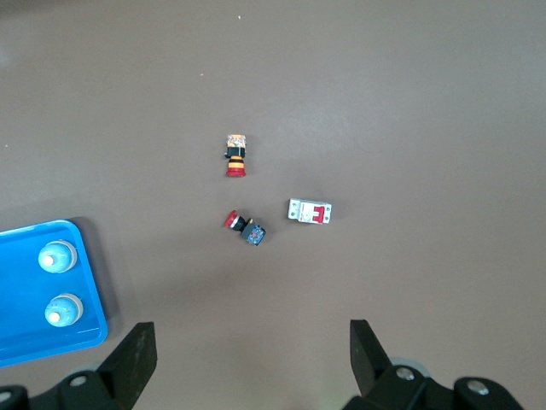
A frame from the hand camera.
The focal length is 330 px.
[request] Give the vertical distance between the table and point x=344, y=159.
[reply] 0 mm
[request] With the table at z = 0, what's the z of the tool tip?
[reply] 498 mm
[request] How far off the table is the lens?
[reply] 654 mm
